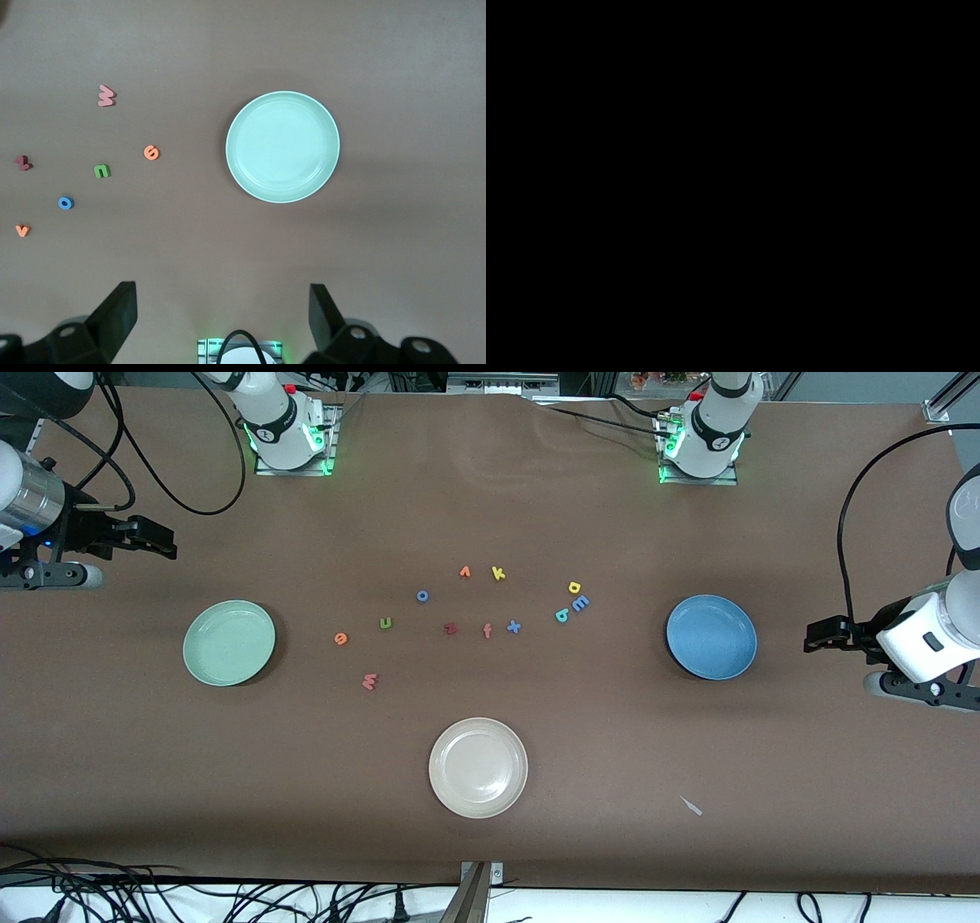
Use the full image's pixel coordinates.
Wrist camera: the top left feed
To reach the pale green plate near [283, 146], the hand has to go right.
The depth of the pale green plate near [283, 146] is 532 mm.
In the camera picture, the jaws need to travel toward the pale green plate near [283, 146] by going up.
